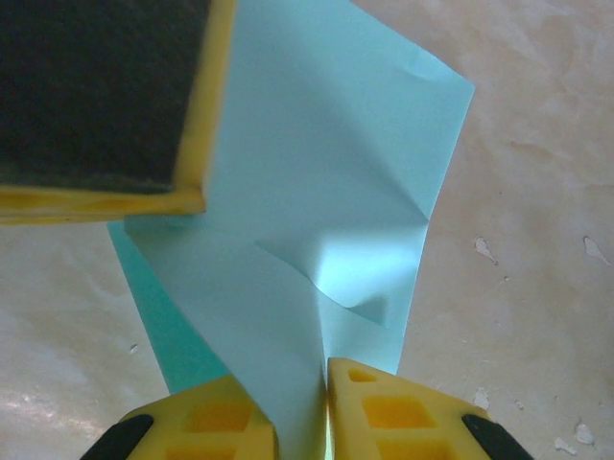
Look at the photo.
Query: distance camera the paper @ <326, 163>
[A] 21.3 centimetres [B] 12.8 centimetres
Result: [B] 12.8 centimetres
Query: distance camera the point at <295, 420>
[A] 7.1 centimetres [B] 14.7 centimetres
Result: [A] 7.1 centimetres
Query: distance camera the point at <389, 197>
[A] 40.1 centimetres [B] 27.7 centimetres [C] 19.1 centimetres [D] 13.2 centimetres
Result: [D] 13.2 centimetres
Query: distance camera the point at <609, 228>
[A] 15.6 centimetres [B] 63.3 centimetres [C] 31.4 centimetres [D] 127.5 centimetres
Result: [A] 15.6 centimetres
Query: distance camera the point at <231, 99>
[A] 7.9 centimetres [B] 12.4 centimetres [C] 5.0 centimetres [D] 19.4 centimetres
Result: [B] 12.4 centimetres
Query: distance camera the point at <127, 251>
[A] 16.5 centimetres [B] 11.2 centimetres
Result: [B] 11.2 centimetres
